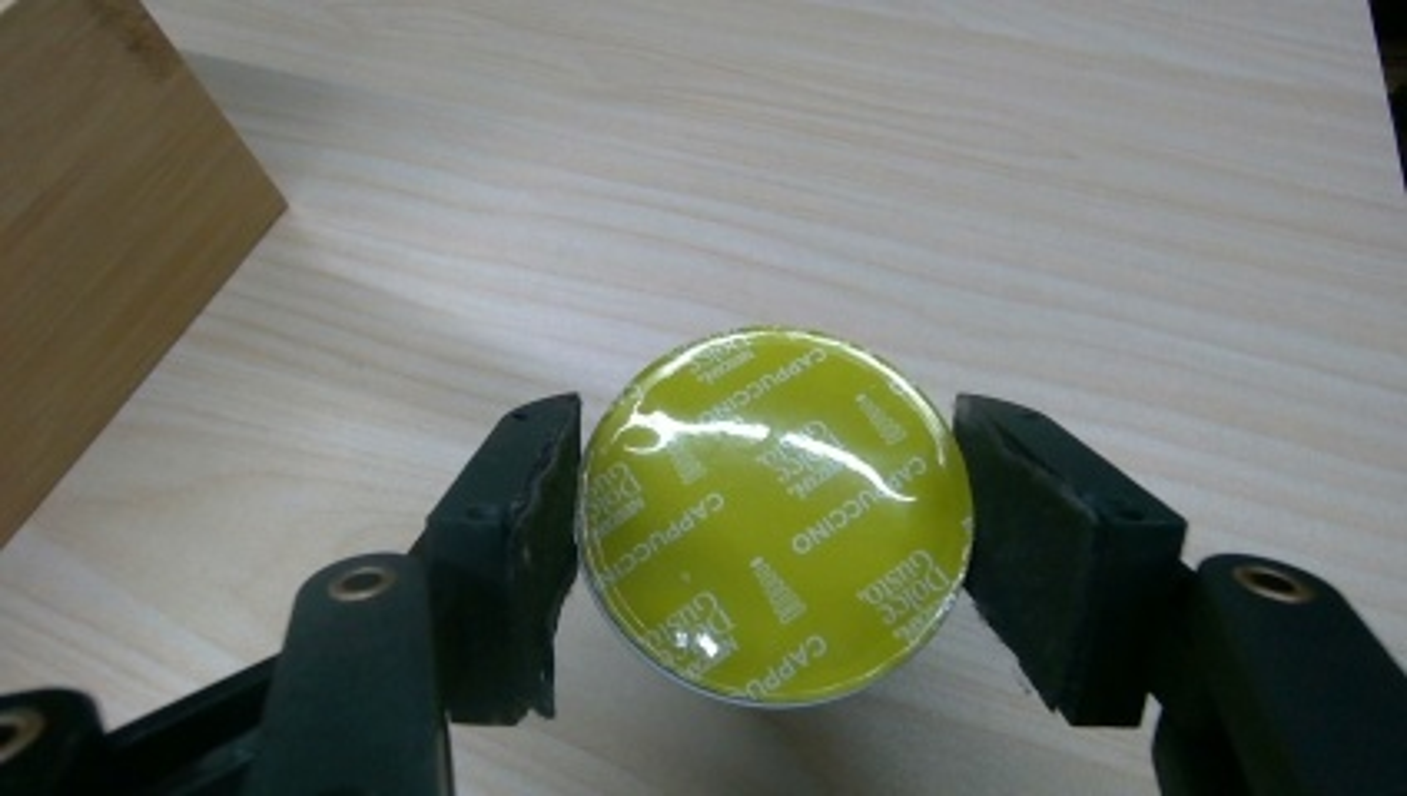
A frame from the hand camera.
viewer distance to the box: 16.3 cm
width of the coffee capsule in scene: 4.6 cm
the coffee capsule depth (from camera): 8.4 cm
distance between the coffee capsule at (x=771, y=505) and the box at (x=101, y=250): 17.2 cm
